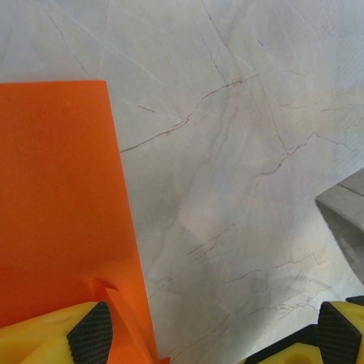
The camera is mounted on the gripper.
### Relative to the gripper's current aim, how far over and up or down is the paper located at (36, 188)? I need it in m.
0.041 to the left / 0.041 up

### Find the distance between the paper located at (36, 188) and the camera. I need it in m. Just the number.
0.074

